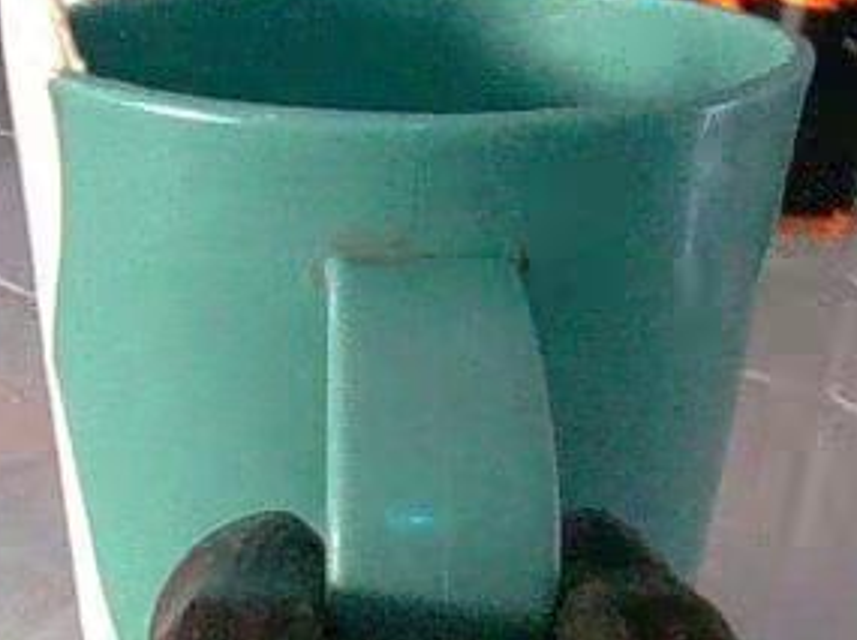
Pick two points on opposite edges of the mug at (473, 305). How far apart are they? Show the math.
True size ≈ 7.2 cm
Opposite edges: (41, 312), (751, 301)
Size in the image = √((751 − 41)² + (312 − 301)²) = 710 px
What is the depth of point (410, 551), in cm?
7.6
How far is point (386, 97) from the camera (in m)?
0.182
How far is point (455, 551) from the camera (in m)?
0.076
